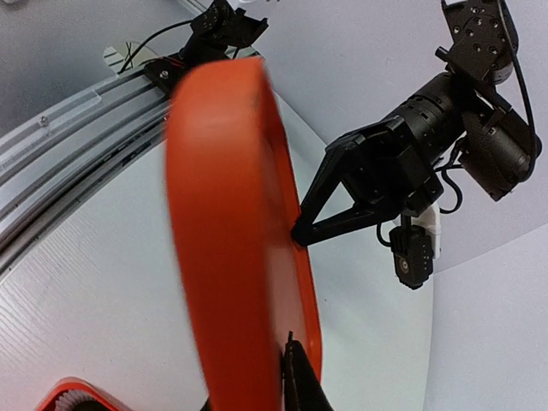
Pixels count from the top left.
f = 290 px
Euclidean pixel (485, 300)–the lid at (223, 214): 0.788 m
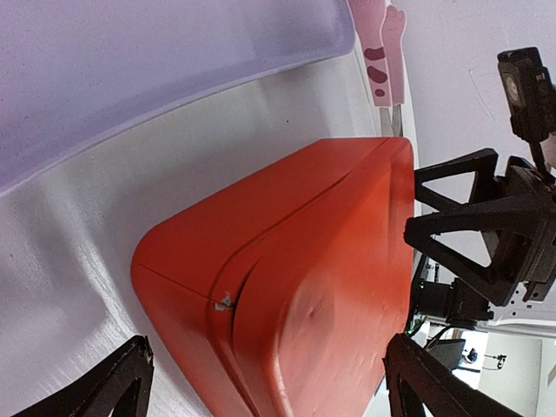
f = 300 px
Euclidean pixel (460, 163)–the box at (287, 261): 0.179 m
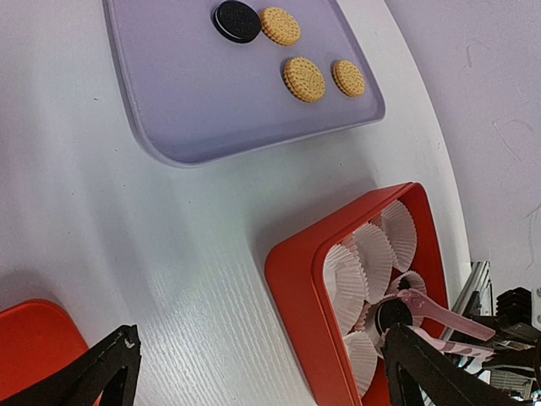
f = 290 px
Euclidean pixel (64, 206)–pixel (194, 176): 0.090 m
